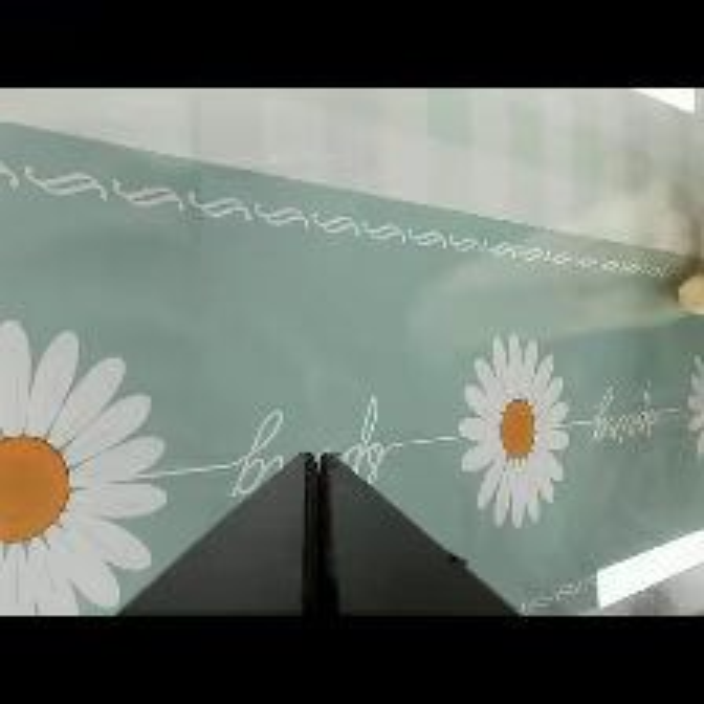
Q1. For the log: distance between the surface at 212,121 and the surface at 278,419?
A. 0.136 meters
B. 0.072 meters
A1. A

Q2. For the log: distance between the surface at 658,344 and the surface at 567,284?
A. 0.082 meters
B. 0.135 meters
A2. B

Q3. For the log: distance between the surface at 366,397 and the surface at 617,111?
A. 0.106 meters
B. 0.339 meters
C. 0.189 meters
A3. B

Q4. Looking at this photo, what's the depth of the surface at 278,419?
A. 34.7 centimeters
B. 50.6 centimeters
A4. A

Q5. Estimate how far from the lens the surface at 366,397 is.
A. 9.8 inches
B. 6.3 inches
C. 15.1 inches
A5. C

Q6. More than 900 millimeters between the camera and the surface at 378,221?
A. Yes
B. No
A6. B

